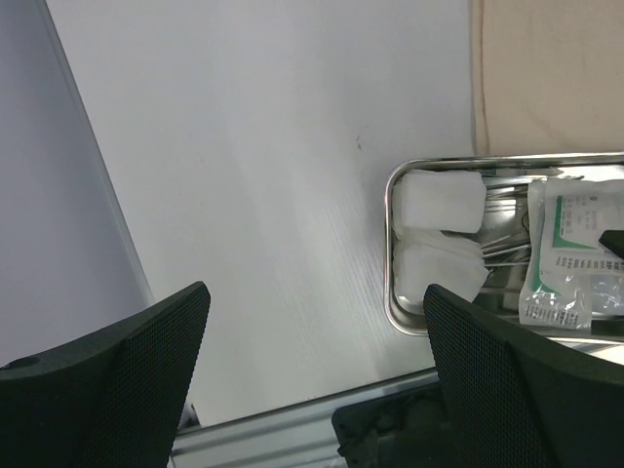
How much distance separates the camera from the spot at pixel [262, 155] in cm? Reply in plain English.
It's about 40.6 cm away.
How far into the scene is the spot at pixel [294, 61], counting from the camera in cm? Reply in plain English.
Looks like 38.9 cm.
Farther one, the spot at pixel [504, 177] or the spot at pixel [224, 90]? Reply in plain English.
The spot at pixel [224, 90] is more distant.
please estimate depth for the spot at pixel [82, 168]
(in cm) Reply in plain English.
45.9 cm.
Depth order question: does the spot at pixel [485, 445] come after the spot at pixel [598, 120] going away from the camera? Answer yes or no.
no
